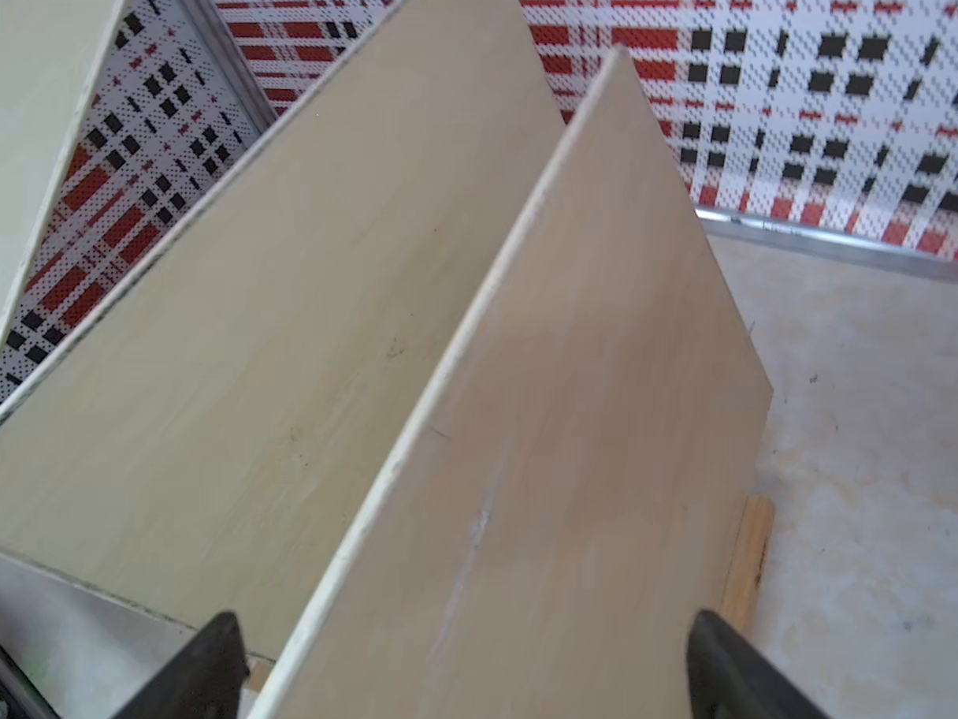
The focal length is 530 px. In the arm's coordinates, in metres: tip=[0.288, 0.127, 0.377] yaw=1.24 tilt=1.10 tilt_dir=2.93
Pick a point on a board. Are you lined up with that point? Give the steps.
Board: at (475, 691)
Where the gripper would land if lowered straight down: (553, 714)
Offset right in the image: about -0.026 m
Offset up in the image: about 0.004 m
Image right, in the arm's axes = (cos(yaw), sin(yaw)) = (cos(1.24), sin(1.24)) = (0.325, 0.946)
Image up, in the arm's axes = (-sin(yaw), cos(yaw)) = (-0.946, 0.325)
Move = offset right * image right + offset up * image up = -0.026 * (0.325, 0.946) + 0.004 * (-0.946, 0.325) = (-0.012, -0.023) m
New position = tip + move = (0.288, 0.127) + (-0.012, -0.023) = (0.276, 0.104) m
Distance to move = sqrt((-0.012)^2 + (-0.023)^2) = 0.026 m
Lined up (within 0.02 m)? 0.026 >= 0.02, so no
